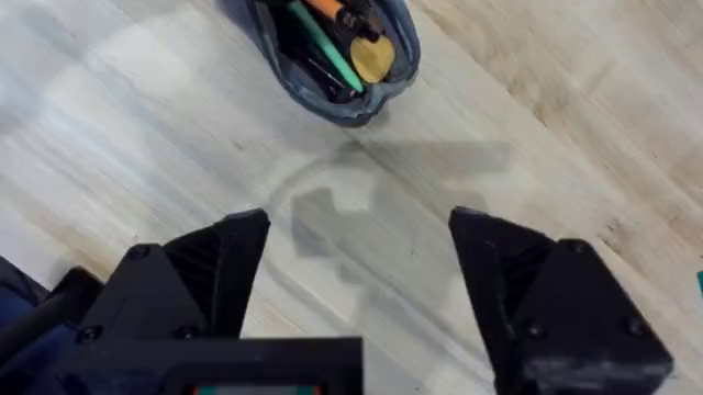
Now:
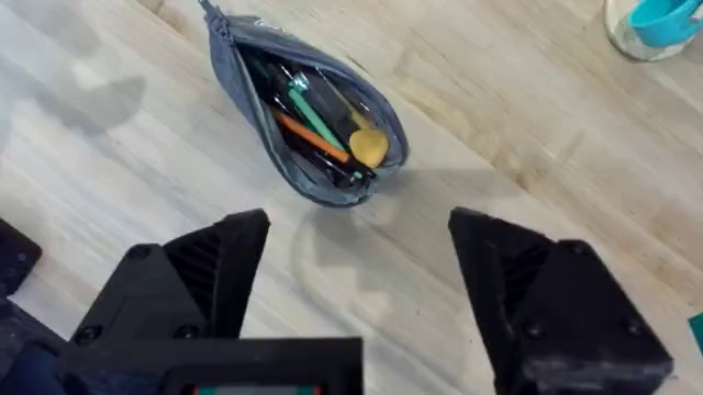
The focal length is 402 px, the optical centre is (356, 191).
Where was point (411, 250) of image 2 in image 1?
[410, 183]
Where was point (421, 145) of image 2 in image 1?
[431, 64]
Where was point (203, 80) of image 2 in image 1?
out of view
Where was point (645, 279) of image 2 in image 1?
[659, 228]
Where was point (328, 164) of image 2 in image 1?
[325, 73]
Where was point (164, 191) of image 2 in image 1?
[130, 98]
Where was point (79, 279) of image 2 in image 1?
[29, 194]
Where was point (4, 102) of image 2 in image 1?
out of view
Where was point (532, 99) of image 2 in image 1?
[560, 18]
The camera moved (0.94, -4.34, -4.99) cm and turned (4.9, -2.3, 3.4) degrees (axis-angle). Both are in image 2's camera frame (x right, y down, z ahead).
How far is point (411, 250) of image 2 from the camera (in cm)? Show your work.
Same point in image 1: (410, 183)
Lens distortion: small
With the camera's turn undone = (410, 183) rotated by (-4.9, 2.3, -3.4) degrees = (427, 214)
Shift in y = 214 - 250 = -36 px
Pixels from centre = 214 - 191 = 23 px
Depth = (focal length * move down - pixels from centre * move ahead) / shift = (402 * (-4.34) - 23 * (-4.99)) / (-36) = (-1744.68 - (-114.77)) / (-36) = -1629.91 / (-36) = 45.3 cm
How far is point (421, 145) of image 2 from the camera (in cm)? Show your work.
Same point in image 1: (431, 64)
Lens distortion: small
With the camera's turn undone = (431, 64) rotated by (-4.9, 2.3, -3.4) degrees = (439, 95)
Shift in y = 95 - 145 = -50 px
Pixels from centre = 95 - 191 = -96 px
Depth = (focal length * move down - pixels from centre * move ahead) / shift = (402 * (-4.34) - (-96) * (-4.99)) / (-50) = (-1744.68 - 479.04) / (-50) = -2223.72 / (-50) = 44.5 cm
